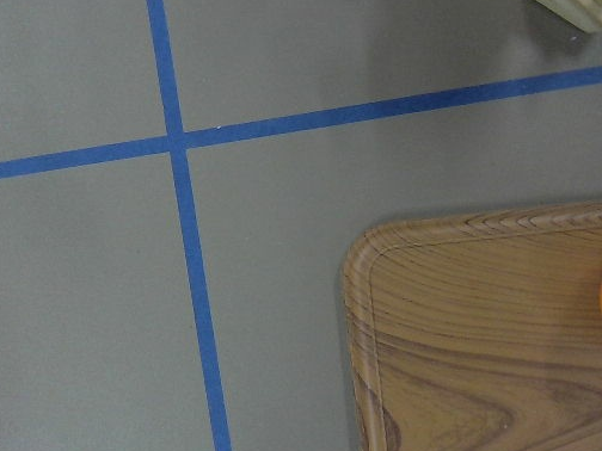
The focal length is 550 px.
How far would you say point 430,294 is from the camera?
0.318 m

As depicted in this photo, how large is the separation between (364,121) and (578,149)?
0.126 m

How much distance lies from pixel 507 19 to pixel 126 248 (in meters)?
0.264

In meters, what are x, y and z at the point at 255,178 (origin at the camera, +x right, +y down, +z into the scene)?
(-0.028, -0.028, 0.332)

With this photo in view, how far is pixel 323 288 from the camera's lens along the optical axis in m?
0.333

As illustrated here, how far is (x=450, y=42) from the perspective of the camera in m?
0.330

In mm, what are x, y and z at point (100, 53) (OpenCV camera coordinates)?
(-121, -105, 330)

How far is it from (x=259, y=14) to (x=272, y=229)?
129mm

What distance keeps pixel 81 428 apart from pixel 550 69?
35.4 centimetres

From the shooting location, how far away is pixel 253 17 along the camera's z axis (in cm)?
33.0

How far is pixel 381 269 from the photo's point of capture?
318 millimetres

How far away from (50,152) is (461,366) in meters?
0.274

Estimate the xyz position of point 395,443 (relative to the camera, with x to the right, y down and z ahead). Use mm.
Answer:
(54, 124, 320)

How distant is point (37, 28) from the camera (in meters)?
0.330

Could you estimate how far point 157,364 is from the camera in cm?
33.5

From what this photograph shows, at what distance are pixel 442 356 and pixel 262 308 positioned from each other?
107 millimetres

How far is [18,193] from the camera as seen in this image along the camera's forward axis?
0.333 metres

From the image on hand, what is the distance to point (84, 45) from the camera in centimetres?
33.0
